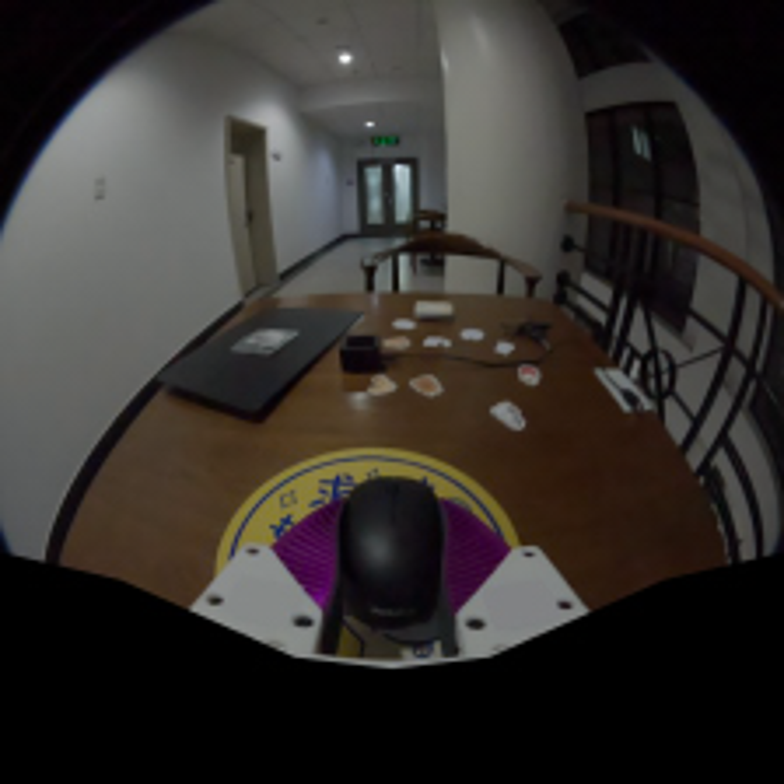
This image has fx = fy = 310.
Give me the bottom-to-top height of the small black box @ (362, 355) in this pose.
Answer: 3.2 cm
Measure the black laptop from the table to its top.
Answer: 1.7 cm
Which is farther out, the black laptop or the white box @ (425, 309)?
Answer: the white box
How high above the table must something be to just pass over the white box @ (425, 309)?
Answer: 2.1 cm
